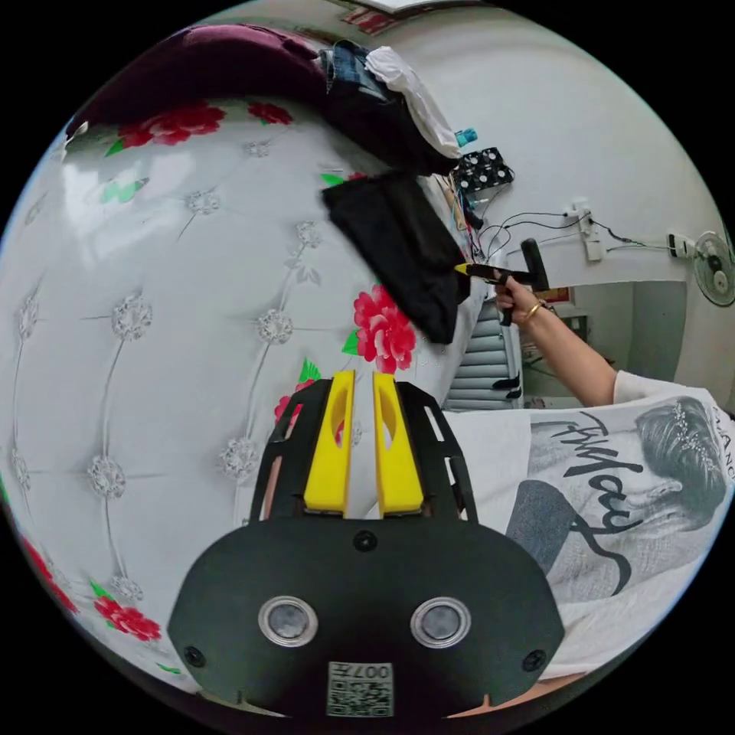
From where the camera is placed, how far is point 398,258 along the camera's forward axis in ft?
1.36

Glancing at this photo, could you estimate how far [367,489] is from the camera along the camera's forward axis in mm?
326

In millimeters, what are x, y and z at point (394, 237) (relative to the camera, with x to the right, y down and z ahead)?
(55, -297, 411)

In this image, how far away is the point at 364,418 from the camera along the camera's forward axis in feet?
1.10

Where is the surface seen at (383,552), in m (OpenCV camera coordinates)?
(0.004, 0.045, 0.043)

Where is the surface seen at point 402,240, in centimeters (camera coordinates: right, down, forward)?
(7.4, -30.4, 42.9)

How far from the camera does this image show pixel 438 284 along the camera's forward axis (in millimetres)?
484

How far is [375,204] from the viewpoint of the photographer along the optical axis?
14.78 inches

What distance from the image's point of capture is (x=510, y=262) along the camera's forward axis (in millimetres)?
1158

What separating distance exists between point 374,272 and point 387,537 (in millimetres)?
403

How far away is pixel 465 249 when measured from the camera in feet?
2.95

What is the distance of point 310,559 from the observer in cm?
4.1

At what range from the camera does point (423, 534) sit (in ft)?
0.15

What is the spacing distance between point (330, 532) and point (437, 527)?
2.9cm
